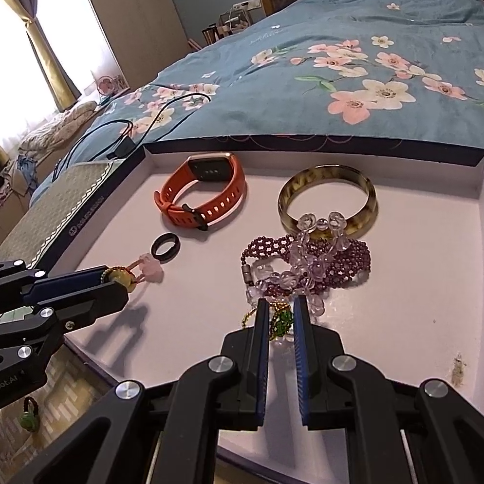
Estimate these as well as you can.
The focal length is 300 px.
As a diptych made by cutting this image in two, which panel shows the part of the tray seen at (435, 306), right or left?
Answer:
Right.
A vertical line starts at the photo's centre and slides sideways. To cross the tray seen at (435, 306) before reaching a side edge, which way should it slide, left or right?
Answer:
Right.
